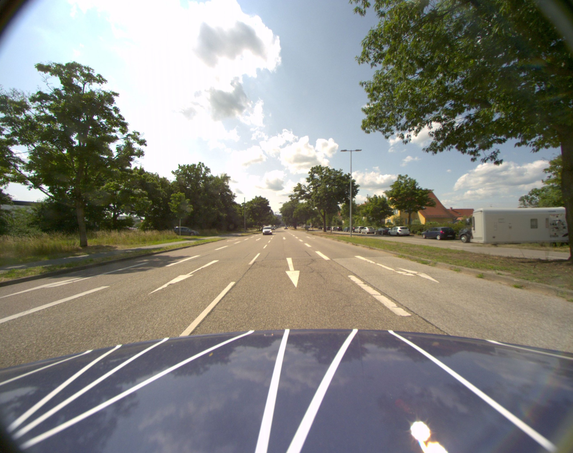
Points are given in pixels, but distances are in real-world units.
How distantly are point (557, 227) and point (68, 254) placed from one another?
1258 inches

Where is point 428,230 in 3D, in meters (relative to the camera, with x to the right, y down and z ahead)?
(17.37, 0.21, 24.85)

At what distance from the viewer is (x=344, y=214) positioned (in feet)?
224

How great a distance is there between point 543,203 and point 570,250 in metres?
14.0

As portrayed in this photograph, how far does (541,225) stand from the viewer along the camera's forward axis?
1373 cm

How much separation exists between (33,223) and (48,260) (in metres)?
21.6

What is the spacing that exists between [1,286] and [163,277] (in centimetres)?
457

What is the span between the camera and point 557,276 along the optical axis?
17.6ft

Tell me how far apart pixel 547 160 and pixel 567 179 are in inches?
618

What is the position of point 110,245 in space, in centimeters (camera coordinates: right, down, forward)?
(-1532, 148, 1739)

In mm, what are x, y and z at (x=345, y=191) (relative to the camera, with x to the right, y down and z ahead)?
(10251, -6631, 35528)

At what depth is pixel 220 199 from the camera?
48.2m

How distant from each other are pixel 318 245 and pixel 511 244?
13965 mm

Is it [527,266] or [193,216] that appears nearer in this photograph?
[527,266]

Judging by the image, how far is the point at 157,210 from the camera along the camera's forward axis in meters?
36.3

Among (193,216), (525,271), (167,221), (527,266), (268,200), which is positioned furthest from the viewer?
(268,200)

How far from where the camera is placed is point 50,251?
1208 centimetres

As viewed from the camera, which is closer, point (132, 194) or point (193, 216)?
point (132, 194)

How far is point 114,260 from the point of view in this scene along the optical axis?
10.8 metres

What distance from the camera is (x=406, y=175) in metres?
33.8

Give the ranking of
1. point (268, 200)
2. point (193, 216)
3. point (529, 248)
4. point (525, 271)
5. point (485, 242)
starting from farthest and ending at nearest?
point (268, 200)
point (193, 216)
point (485, 242)
point (529, 248)
point (525, 271)

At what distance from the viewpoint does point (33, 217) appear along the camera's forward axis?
2325 centimetres
